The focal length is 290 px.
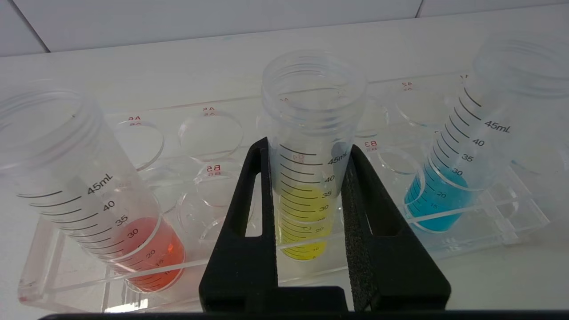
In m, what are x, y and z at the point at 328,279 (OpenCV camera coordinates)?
(0.028, 0.073, 0.171)

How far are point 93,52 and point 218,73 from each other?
0.436 feet

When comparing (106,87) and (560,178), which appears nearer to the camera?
(560,178)

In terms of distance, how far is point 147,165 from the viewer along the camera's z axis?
209 millimetres

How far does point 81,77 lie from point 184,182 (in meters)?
0.162

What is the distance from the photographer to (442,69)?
284 millimetres

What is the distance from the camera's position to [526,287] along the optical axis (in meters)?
0.171

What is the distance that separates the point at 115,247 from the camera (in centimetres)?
10.7

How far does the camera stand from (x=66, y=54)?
0.284m

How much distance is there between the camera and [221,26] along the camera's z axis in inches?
11.79

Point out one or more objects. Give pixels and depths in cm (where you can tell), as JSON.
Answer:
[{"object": "orange-red tube", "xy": [106, 213], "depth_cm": 9.5}, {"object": "clear plastic rack", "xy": [502, 222]}]

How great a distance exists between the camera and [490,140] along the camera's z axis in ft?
0.337

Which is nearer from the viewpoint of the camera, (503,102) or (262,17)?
(503,102)

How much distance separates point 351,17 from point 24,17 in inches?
12.53

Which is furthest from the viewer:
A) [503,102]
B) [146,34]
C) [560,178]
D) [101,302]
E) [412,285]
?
[146,34]

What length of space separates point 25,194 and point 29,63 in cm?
28.0

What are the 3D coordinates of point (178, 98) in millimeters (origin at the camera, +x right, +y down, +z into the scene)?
(-92, -52, 253)

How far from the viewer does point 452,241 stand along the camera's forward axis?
185 millimetres
